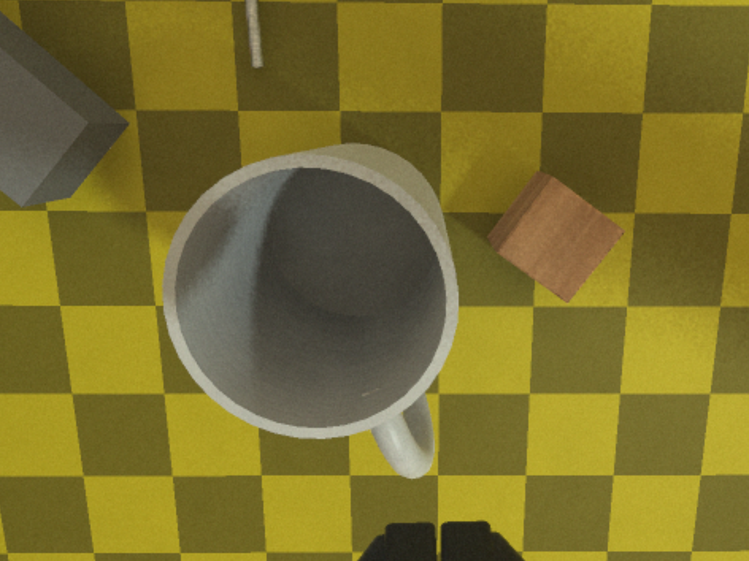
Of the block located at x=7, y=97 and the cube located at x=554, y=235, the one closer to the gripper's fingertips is the cube.
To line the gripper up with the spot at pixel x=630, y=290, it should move 8 centimetres to the right and 0 centimetres up.
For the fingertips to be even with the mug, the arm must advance 16 centimetres.
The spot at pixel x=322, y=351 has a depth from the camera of 21 centimetres.
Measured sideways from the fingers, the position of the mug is 4 centimetres to the left.
